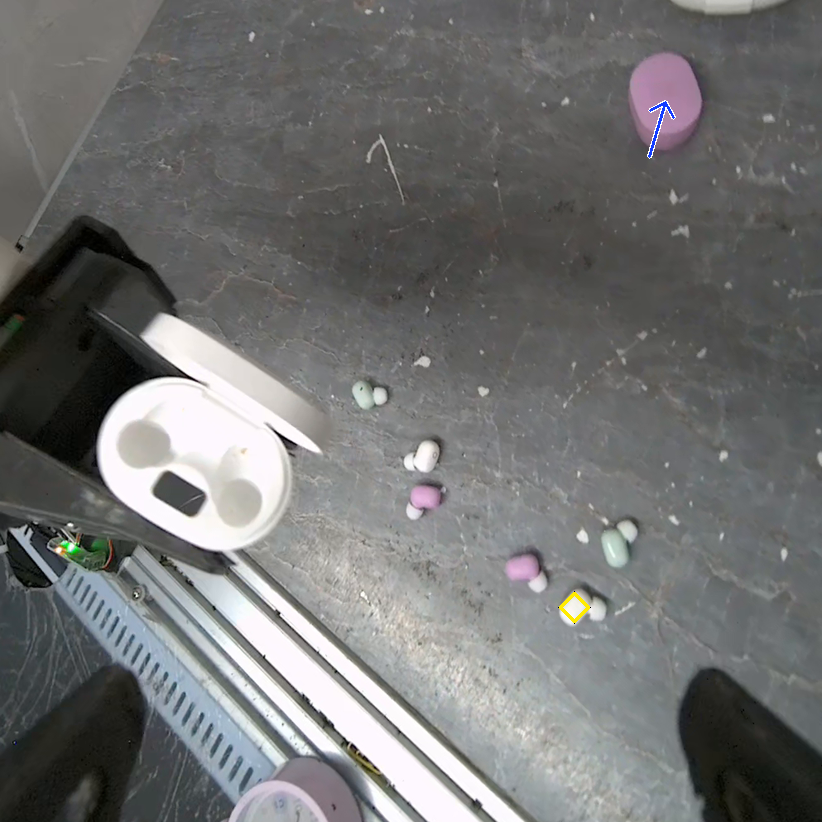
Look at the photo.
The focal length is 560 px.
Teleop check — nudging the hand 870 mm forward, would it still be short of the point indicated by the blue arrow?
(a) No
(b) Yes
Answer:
(a) No
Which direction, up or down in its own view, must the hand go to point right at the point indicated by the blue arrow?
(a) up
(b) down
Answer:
(a) up
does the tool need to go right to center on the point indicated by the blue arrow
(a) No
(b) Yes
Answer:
(b) Yes
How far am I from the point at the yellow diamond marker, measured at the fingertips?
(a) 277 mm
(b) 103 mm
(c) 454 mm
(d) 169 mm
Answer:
(a) 277 mm
